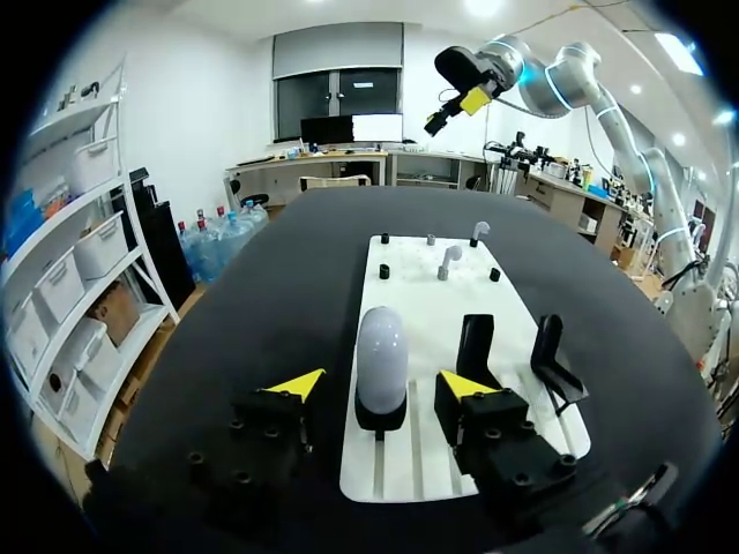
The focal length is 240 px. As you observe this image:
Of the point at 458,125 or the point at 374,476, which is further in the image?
the point at 458,125

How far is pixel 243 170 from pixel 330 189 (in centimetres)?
216.3

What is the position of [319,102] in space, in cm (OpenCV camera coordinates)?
(-74.3, -218.4, 229.2)

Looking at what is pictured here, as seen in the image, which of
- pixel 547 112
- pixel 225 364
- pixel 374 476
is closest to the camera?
pixel 374 476

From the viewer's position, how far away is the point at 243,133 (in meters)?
2.192

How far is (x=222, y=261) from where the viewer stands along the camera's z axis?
145.0 cm

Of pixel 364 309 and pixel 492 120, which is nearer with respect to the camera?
pixel 364 309

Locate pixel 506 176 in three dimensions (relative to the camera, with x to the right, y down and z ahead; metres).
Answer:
(1.292, -1.089, 2.089)

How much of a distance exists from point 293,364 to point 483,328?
5.28 inches

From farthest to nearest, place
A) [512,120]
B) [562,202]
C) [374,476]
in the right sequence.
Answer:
[512,120], [562,202], [374,476]

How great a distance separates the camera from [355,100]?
2.289 metres

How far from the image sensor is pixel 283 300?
22.6 cm

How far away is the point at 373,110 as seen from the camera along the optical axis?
2.353 metres

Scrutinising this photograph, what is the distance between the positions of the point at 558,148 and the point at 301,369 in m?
3.630

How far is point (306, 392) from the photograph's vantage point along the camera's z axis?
0.290 feet

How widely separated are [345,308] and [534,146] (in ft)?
10.901

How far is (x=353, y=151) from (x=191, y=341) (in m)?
2.342

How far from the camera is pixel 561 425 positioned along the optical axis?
104 mm

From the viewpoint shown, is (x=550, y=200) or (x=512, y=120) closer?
(x=550, y=200)

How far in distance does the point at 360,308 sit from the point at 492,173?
2.564 metres

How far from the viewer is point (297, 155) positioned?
6.721 feet

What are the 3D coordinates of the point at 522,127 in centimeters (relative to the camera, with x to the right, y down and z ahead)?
(174.3, -189.8, 216.0)

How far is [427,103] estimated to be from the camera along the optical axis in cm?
219.7
